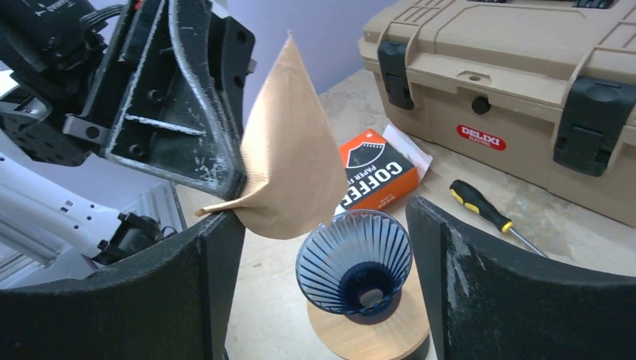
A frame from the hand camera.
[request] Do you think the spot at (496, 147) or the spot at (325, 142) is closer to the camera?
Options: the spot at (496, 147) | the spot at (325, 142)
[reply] the spot at (325, 142)
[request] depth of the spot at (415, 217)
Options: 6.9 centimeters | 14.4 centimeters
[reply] 14.4 centimeters
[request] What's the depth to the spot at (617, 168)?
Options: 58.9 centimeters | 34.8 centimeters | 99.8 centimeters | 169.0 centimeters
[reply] 34.8 centimeters
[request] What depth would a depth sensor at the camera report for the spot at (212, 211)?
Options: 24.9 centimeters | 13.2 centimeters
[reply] 13.2 centimeters
